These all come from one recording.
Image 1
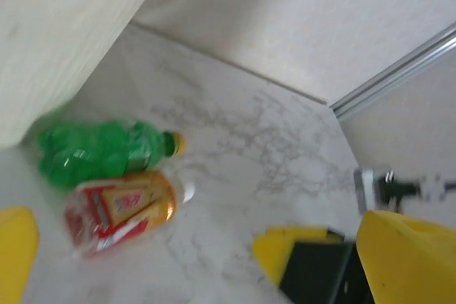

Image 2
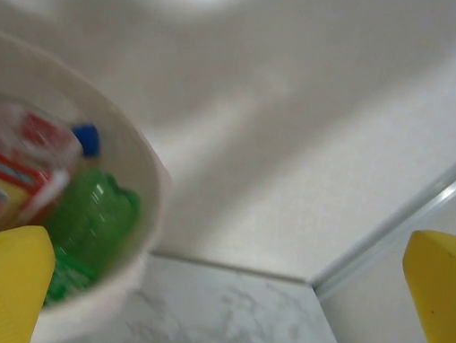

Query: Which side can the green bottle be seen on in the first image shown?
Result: left
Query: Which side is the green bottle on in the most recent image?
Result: left
